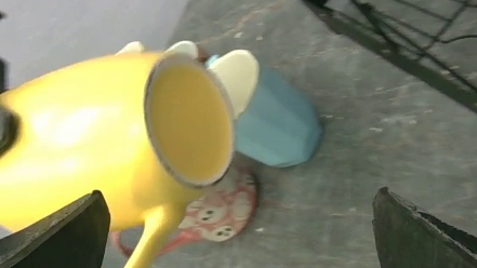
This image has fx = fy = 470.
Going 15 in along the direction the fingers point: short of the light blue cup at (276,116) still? nope
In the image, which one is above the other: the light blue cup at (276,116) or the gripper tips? the light blue cup at (276,116)
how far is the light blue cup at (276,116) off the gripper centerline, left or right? 29 mm right
